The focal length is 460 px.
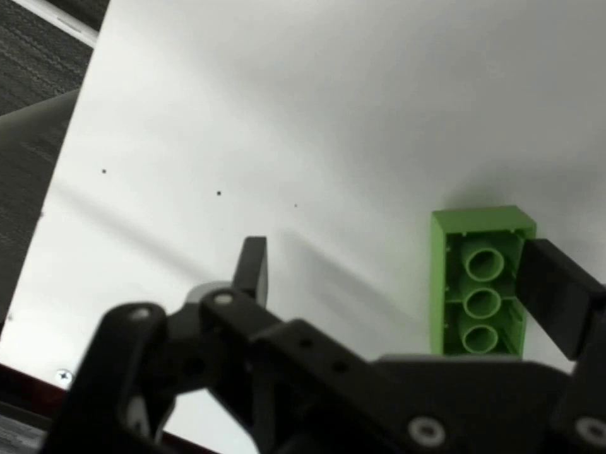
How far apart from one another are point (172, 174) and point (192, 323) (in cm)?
8.8

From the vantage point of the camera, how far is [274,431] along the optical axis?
10.0cm

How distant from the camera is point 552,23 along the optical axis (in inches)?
6.31

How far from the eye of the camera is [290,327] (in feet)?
0.313

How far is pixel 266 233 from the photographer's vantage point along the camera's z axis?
192mm

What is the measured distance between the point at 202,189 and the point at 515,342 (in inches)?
5.30

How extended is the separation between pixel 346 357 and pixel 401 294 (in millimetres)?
118

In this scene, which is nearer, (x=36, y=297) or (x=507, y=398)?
(x=507, y=398)

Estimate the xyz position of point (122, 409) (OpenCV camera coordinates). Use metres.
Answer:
(-0.031, 0.031, 0.079)

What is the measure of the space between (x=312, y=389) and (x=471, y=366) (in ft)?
0.115

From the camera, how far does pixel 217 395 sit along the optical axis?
11.4cm

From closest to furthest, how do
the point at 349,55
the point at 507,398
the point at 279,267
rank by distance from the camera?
the point at 507,398
the point at 349,55
the point at 279,267

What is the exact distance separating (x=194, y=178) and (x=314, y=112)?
0.054 meters

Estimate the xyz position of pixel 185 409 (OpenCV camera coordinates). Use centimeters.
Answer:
(-5.7, 8.8, 22.4)

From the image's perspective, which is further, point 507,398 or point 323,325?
point 323,325

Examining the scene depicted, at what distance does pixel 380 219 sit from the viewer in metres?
0.187

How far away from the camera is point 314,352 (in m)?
0.088

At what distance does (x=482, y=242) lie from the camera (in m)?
0.168

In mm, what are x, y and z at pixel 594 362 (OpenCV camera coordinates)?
(54, 25, 85)

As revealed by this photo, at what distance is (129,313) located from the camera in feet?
0.346

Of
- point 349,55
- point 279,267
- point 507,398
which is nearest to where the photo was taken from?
point 507,398

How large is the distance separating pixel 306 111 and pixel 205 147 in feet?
0.137
